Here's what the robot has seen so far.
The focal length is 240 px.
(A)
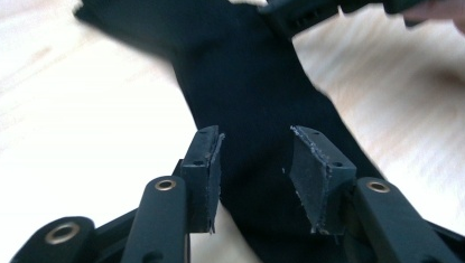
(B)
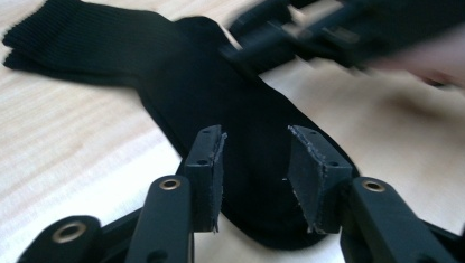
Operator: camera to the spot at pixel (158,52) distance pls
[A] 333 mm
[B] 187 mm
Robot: B
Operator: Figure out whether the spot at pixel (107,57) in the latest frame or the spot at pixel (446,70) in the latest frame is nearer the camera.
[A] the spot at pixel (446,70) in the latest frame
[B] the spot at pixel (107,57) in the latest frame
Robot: A
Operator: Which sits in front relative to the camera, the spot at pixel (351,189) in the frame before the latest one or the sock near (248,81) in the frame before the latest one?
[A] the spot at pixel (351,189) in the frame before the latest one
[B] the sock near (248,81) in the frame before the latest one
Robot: A
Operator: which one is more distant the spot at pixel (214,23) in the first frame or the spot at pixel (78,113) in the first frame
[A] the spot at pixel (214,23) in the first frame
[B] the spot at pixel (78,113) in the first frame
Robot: A
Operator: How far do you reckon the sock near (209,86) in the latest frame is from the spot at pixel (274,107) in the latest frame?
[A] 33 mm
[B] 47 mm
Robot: B
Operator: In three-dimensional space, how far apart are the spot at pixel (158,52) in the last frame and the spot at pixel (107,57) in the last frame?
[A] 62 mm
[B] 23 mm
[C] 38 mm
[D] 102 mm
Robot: C
